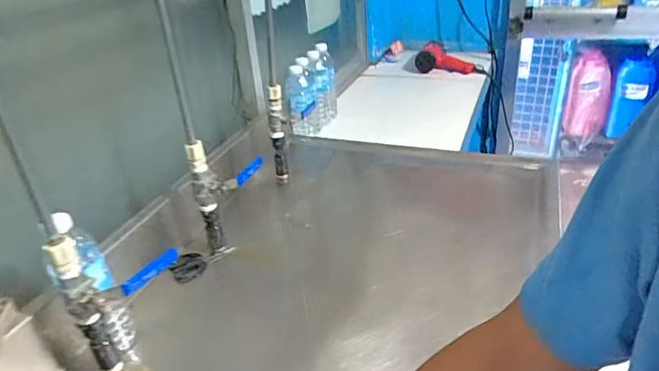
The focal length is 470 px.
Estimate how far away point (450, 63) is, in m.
1.58
